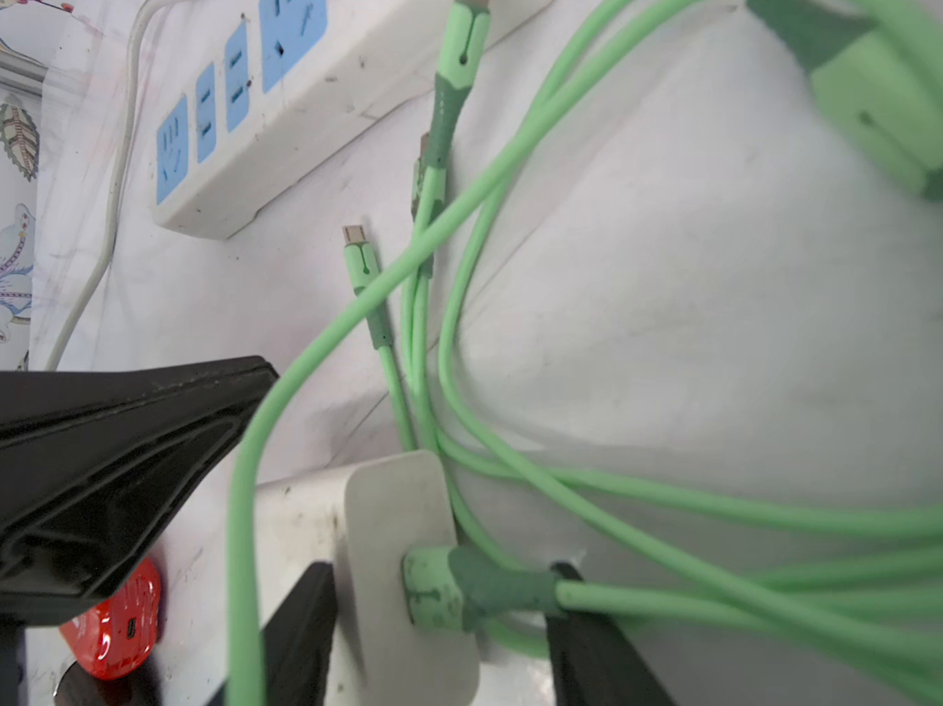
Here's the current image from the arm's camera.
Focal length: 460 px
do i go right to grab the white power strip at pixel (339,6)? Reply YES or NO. NO
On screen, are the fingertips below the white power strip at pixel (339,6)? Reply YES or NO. YES
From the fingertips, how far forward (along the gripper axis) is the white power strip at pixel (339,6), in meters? 0.082 m
